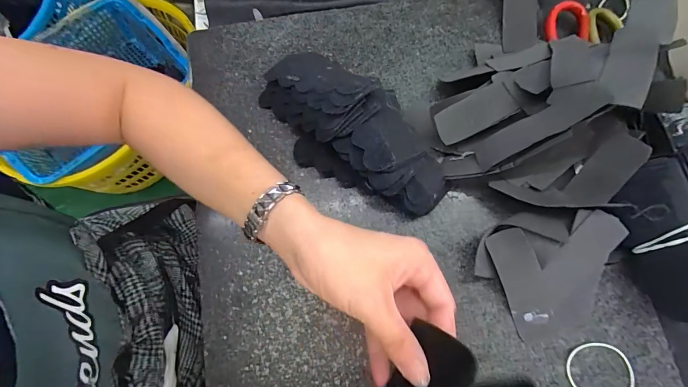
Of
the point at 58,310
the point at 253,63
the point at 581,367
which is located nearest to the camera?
the point at 58,310

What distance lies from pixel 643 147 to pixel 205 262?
0.391 m

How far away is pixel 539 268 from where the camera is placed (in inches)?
11.22

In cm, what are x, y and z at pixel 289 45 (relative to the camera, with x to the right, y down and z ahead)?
(-6.1, -16.4, 37.1)

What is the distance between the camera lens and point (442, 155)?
0.335 meters

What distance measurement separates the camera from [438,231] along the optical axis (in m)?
0.318

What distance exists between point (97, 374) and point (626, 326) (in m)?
0.412

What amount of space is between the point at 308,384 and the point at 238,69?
0.322 meters

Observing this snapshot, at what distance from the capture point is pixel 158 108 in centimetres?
25.4

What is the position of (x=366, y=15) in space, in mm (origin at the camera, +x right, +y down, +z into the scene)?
(25, -202, 379)

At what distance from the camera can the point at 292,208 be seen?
22.0 centimetres

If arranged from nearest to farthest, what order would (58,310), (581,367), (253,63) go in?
1. (58,310)
2. (581,367)
3. (253,63)

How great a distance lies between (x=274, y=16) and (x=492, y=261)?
35.3 cm

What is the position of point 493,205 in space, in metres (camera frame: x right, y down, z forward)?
(0.143, 0.011, 0.321)

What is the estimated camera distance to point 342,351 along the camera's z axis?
0.965 feet

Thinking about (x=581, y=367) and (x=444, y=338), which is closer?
(x=444, y=338)

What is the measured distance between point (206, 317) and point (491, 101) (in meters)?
0.330

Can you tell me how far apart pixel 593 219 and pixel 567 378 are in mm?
138

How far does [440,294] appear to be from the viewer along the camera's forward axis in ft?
0.709

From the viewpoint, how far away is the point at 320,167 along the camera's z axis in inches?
12.80

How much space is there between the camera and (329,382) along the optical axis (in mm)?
288

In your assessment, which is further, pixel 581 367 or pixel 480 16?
pixel 480 16

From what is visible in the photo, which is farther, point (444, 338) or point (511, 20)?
point (511, 20)
